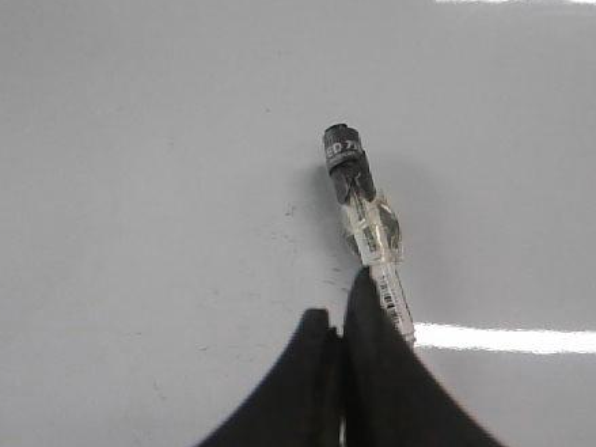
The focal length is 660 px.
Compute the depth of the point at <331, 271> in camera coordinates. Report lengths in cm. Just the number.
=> 35.1
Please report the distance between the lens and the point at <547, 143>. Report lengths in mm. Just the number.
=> 357
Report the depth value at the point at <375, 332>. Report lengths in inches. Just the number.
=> 4.2
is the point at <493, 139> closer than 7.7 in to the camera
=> no
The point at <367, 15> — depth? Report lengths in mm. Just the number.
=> 381
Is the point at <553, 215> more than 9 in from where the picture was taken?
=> yes
